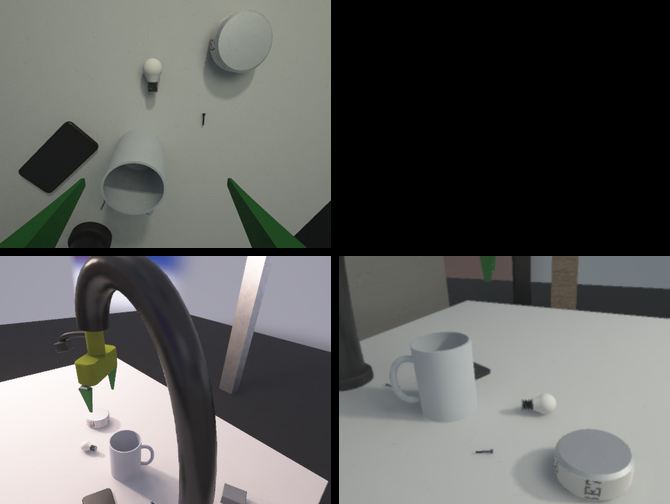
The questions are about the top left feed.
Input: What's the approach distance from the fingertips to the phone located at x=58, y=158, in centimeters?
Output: roughly 18.8 cm
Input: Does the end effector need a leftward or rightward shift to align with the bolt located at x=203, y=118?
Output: right
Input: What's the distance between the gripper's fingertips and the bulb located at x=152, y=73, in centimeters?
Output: roughly 18.5 cm
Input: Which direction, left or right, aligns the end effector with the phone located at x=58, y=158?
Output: left
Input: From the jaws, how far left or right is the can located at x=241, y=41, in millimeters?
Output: right by 117 mm
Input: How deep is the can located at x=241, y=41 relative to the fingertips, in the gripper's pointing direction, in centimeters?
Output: roughly 17.2 cm
